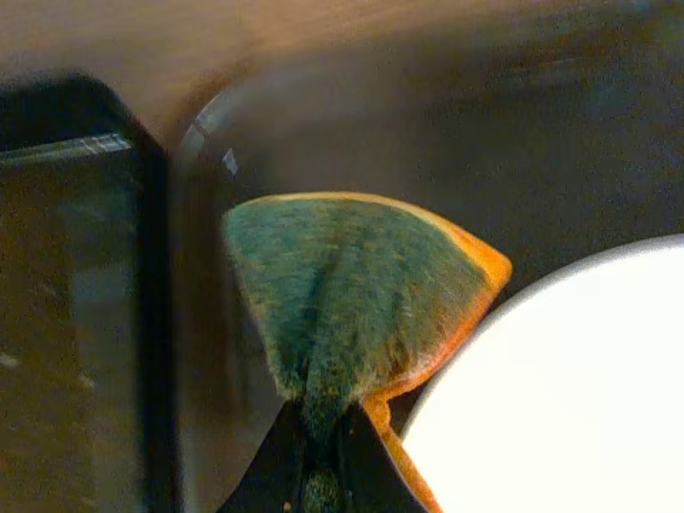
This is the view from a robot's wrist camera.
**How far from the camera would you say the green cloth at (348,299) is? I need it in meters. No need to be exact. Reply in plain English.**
It's 0.09 metres away.

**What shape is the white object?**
Round, with a curved edge

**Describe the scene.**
A dark gripper holds a green cloth with an orange edge, which fans out above its tips. Behind it is a dark, glossy surface with a bright white, round-edged object at the lower right. A black-rimmed item is on the left, and a brown surface shows along the top.

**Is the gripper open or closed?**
The gripper is closed, pinching what it holds.

